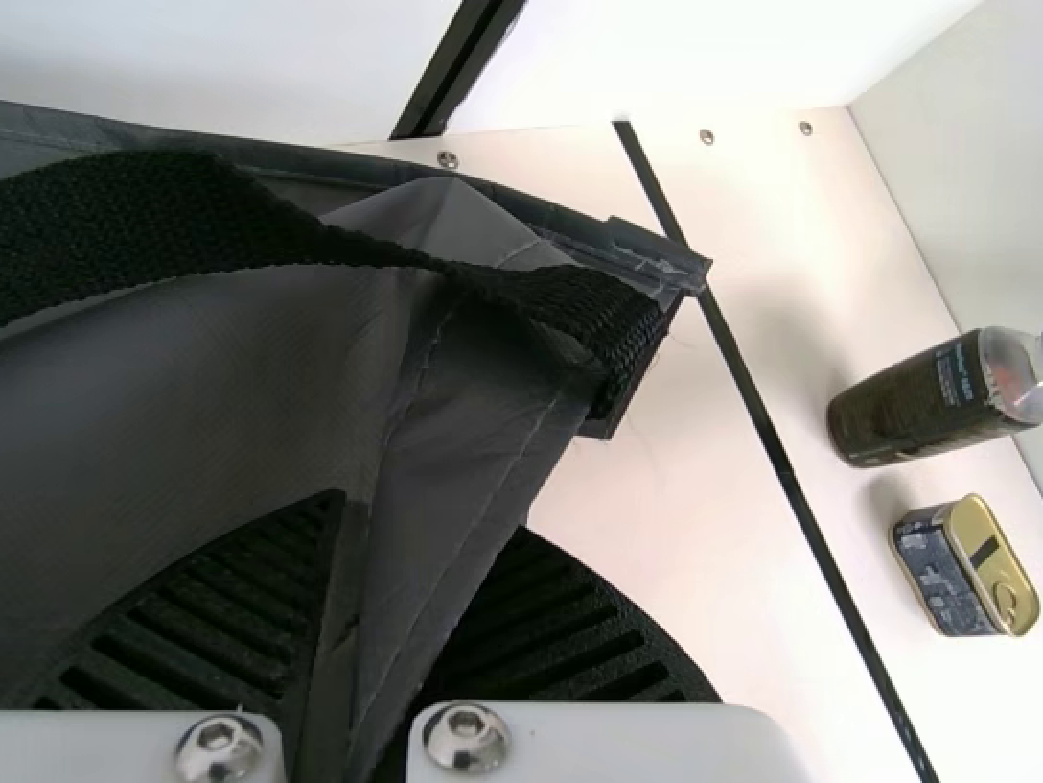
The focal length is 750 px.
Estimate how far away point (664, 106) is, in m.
0.58
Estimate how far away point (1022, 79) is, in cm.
61.2
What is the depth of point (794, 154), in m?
0.66
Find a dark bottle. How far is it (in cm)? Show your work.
Pixel: (976, 388)
Edges: (931, 350), (957, 446)
Size in pixels = sqrt((957 - 931)**2 + (446 - 350)**2) = 99 px
Real size ~ 6.7 cm
Distance = focal length * real size / size in pixels = 750 * 6.7 / 99 = 50.8 cm
